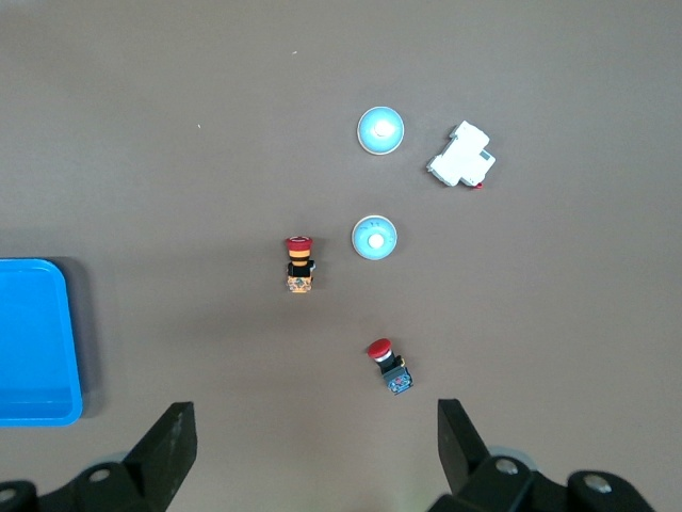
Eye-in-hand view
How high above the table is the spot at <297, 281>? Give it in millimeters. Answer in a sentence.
Its height is 26 mm.
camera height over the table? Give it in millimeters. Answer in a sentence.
It's 597 mm up.
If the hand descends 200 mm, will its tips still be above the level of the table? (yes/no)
Yes
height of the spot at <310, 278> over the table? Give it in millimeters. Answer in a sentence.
It's 24 mm up.
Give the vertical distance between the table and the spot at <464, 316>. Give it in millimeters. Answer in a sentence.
It's 0 mm up.
